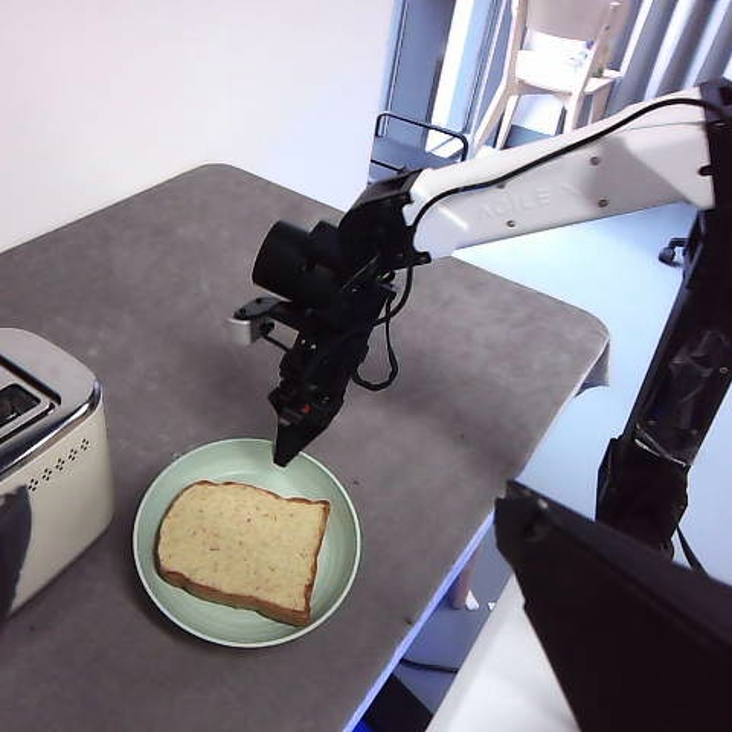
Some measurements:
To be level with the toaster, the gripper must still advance 36.1 centimeters.
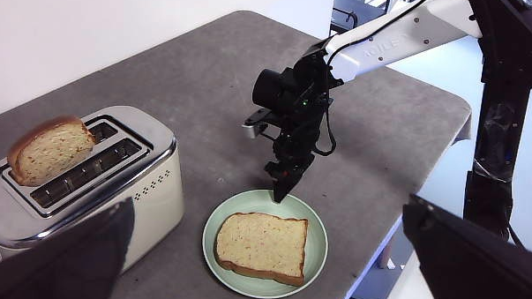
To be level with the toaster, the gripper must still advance 36.2 centimeters.
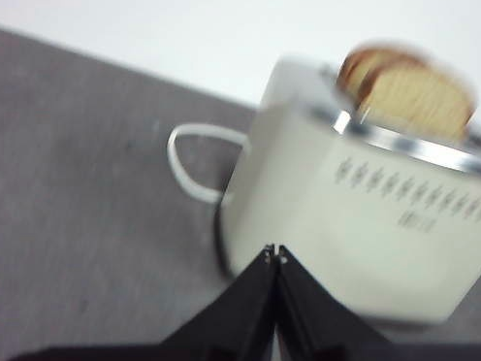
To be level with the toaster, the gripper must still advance 20.1 centimeters.
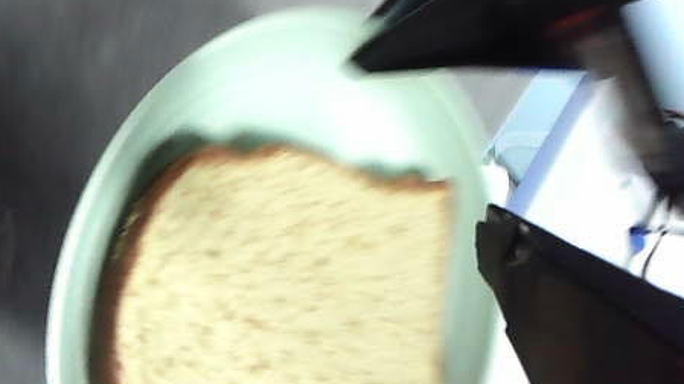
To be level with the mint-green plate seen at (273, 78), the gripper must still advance 11.8 centimeters.
